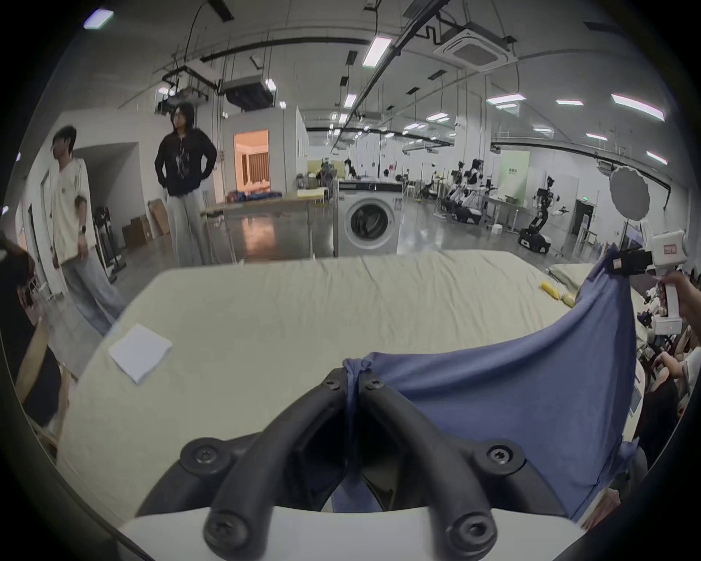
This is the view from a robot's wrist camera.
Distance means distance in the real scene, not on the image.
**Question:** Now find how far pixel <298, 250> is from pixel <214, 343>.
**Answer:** 2156 millimeters or so.

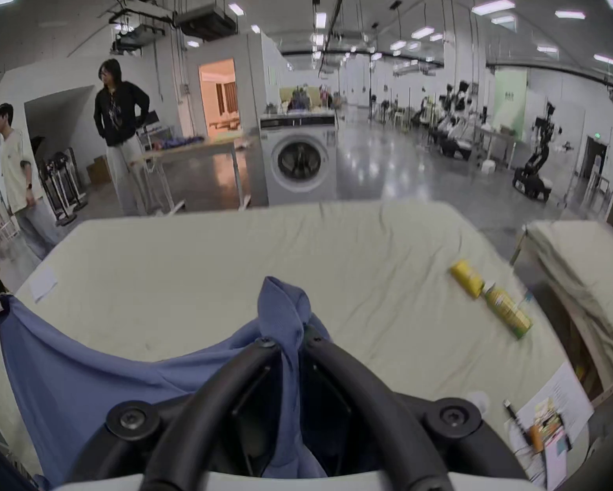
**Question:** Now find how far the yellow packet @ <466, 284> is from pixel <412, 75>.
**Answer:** 8092 millimeters or so.

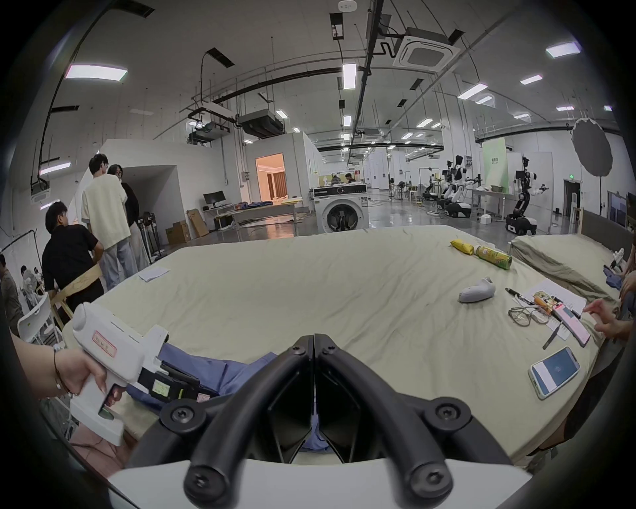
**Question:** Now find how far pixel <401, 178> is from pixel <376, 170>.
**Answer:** 1104 millimeters or so.

